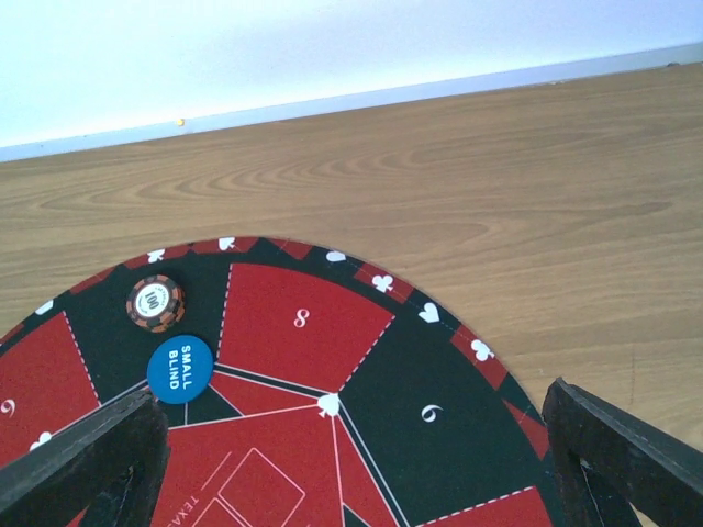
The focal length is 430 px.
Check which of the surface at <114, 83> and the surface at <90, 412> is farther from the camera. Use a full sentence. Of the pair the surface at <114, 83> and the surface at <90, 412>, the one farther out is the surface at <114, 83>.
How far is the dark red chip at <155, 301> from where the picture was taken? Use a full sentence. The z-distance from the camera to the dark red chip at <155, 301> is 12.5 inches.
If I drew a straight line from the surface at <114, 83> to the surface at <406, 17>, how long would it be? Use a full sentence. distance from the surface at <114, 83> to the surface at <406, 17> is roughly 10.4 inches
please estimate depth for the surface at <70, 174>
Use a full sentence. Along the camera's viewing axis, the surface at <70, 174> is 15.7 inches out.
Estimate how far from the lens the surface at <462, 307> is. Use a full sentence. The z-distance from the camera to the surface at <462, 307> is 12.1 inches.
Ranking the surface at <406, 17> and the surface at <223, 436> by distance from the camera, which comes out farther? Use a full sentence. Between the surface at <406, 17> and the surface at <223, 436>, the one lying at greater depth is the surface at <406, 17>.
the camera and the surface at <42, 96> more than 10 inches apart? Return a boolean. True
